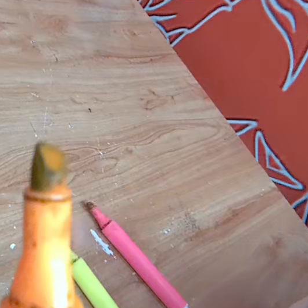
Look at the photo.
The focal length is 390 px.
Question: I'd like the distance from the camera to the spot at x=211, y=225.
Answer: 0.487 m

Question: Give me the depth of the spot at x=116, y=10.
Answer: 0.649 m

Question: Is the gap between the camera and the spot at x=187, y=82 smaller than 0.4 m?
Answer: No

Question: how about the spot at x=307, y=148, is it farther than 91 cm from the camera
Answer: No

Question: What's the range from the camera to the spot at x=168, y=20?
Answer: 0.800 m

